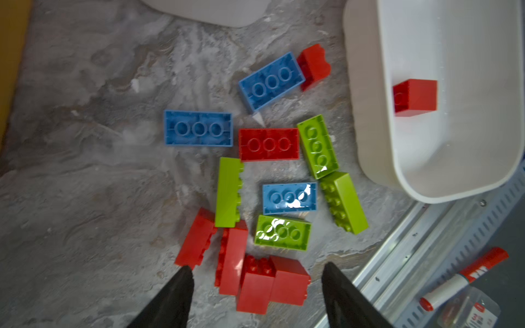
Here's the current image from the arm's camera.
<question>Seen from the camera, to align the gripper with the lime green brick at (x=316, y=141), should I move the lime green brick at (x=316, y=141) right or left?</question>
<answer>Left.</answer>
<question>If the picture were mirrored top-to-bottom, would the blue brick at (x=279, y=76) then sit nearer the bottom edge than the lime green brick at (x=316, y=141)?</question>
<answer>Yes.</answer>
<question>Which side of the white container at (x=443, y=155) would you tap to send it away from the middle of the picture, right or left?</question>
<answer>Left.</answer>
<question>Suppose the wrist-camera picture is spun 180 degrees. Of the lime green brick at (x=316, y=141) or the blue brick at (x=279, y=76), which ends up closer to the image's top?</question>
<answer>The lime green brick.</answer>
